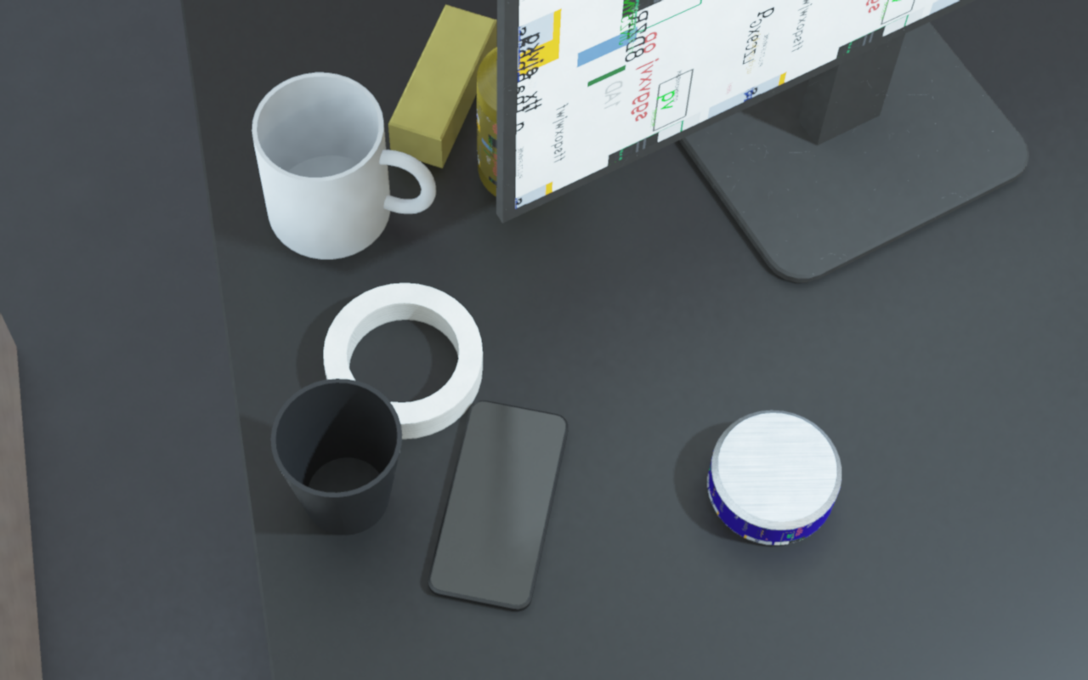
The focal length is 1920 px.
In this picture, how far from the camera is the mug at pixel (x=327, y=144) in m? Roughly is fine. 1.4 m.
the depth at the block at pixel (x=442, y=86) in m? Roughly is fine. 1.4 m.
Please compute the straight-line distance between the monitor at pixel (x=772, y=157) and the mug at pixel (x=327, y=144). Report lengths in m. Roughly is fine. 0.3 m.
